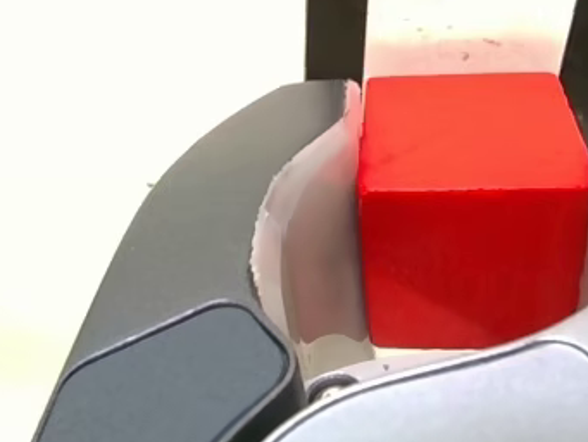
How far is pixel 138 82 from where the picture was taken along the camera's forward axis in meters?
0.21

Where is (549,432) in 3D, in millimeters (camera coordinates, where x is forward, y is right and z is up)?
(55, 21, -17)

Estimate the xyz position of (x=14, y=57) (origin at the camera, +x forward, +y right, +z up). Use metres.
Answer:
(0.210, -0.085, 0.050)

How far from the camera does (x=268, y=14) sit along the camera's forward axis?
19.5cm

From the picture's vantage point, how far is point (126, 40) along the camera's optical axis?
0.20 m

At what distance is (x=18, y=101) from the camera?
8.63 inches

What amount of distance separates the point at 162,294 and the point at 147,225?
0.01 metres

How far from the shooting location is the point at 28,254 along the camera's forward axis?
0.26 metres

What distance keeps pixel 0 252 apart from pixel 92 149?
62 millimetres

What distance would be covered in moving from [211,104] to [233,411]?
0.524 feet

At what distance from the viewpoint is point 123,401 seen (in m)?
0.07

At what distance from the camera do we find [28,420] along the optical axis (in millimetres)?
321

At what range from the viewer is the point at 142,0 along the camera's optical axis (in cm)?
19.5

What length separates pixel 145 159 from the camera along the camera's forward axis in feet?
0.76

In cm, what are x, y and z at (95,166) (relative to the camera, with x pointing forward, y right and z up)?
(23.3, -6.6, 1.9)
